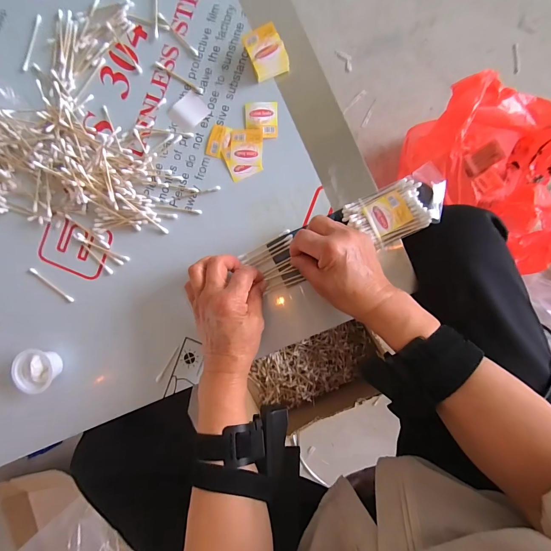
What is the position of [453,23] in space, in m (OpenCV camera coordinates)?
(0.448, -0.635, 0.798)

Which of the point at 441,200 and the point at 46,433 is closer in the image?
the point at 441,200

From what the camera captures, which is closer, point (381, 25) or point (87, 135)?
point (87, 135)

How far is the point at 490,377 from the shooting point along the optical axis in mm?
263

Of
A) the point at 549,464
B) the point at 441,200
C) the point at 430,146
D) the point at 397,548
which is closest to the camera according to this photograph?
the point at 549,464

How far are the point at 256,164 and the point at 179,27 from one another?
0.656 feet

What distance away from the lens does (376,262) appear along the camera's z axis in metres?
0.33

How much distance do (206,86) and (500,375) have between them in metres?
0.44

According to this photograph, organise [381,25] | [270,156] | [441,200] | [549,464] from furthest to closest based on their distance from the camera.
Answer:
[381,25]
[270,156]
[441,200]
[549,464]

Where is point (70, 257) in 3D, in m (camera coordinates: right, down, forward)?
(-0.269, -0.024, 0.416)

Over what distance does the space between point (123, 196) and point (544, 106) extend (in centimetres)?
76.5

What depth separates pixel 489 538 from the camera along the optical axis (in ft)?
0.69

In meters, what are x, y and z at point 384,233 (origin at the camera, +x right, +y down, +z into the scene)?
(0.123, -0.048, 0.358)

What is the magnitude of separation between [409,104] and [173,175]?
0.70 meters

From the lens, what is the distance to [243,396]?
325 mm

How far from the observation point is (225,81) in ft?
1.29

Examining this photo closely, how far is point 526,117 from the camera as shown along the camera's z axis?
22.87 inches

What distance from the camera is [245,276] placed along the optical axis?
13.32 inches

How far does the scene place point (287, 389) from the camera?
2.589 ft

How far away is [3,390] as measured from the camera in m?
0.42

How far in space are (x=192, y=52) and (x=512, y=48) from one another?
839 millimetres

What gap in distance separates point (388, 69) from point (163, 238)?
2.543 ft

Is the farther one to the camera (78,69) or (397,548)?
(78,69)
